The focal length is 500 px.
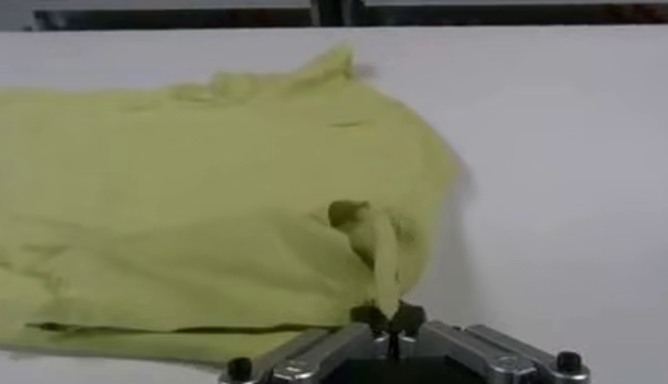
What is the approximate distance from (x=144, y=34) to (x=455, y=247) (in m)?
0.52

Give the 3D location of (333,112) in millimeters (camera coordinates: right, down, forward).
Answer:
(0, -66, 425)

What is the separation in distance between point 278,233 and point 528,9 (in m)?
1.15

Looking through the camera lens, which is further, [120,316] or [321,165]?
[321,165]

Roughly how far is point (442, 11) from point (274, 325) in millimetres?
1127

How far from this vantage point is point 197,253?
11.20 inches

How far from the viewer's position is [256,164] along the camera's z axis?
1.214 ft

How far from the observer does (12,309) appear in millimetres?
269

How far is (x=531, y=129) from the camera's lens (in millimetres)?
398

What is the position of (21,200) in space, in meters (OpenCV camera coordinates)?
(-0.210, 0.006, 0.355)

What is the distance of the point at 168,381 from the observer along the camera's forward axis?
0.23 meters

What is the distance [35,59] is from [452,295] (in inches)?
22.07

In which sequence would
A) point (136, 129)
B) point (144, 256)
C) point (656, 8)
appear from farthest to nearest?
point (656, 8)
point (136, 129)
point (144, 256)

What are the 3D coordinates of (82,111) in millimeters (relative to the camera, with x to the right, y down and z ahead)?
(-219, -70, 458)

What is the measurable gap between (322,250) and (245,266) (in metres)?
0.04

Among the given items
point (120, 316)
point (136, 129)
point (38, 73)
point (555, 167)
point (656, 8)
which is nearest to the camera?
point (120, 316)

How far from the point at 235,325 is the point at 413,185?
0.478ft

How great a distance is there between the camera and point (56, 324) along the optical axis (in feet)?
0.86

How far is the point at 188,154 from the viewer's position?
1.265 feet

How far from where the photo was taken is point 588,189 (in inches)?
12.90

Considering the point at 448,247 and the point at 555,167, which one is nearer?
the point at 448,247

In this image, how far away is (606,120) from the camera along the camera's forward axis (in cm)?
40.2

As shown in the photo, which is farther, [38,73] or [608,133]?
[38,73]
